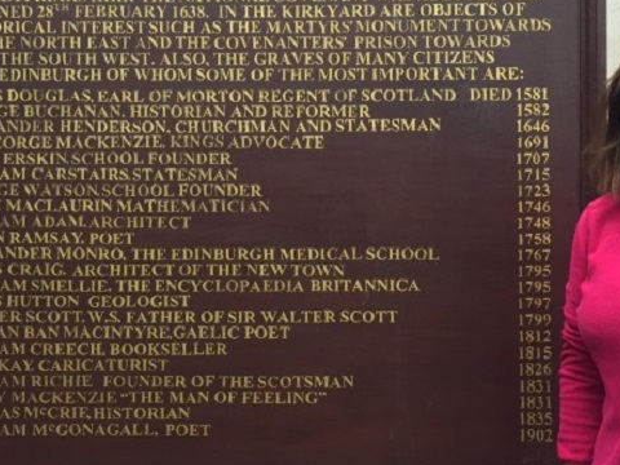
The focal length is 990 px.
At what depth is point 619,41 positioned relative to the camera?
27.6 meters

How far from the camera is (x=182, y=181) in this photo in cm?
350

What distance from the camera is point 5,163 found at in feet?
11.4

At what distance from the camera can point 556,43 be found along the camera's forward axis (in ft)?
11.8

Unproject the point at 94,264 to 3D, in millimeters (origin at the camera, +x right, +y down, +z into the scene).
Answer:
(-765, 113, 3489)

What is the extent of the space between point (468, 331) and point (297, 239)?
676 millimetres

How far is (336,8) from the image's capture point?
354 centimetres

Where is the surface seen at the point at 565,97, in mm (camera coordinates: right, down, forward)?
(894, -478, 3580)

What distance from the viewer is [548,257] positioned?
3.60 metres

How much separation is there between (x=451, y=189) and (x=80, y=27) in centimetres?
144

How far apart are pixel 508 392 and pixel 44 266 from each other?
169cm

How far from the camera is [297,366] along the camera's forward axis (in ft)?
11.6

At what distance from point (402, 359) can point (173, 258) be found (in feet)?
2.89

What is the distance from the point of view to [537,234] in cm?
360

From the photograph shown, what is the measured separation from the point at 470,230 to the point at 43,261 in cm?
152

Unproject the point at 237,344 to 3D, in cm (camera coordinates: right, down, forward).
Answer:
(-26, 40, 353)

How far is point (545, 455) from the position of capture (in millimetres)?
3593

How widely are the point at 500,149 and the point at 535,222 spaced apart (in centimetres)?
29
